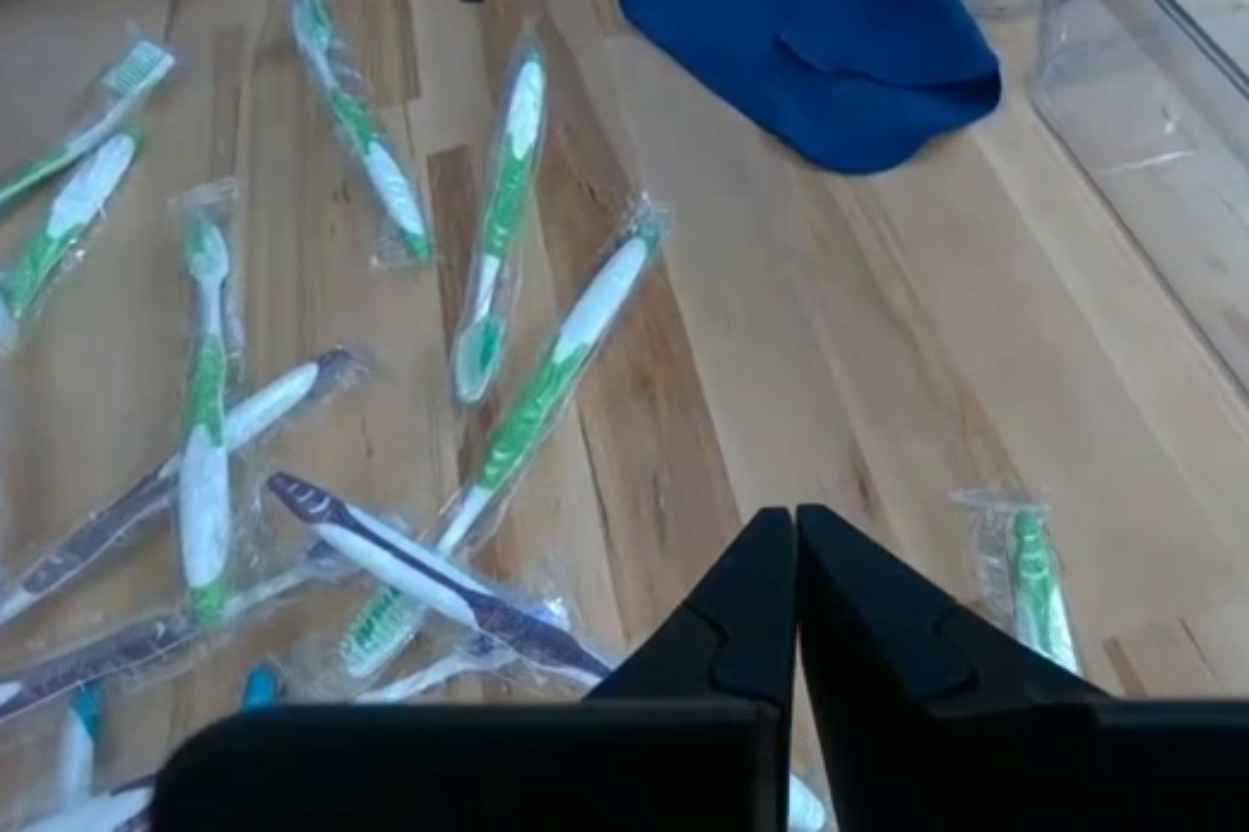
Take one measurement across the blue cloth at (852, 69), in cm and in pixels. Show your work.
Actual size ≈ 13.3 cm
Endpoints: (687, 69), (997, 69)
Size in pixels = 997 - 687 = 310 px
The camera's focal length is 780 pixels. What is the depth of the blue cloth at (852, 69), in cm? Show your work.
Depth = focal length * actual size / size in pixels = 780 * 13.3 / 310 = 33.5 cm
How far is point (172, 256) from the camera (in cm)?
32.2
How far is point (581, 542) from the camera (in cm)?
24.3
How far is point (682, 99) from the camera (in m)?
0.340
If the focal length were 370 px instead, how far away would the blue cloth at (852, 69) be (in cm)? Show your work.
Depth = focal length * actual size / size in pixels = 370 * 13.3 / 310 = 15.9 cm
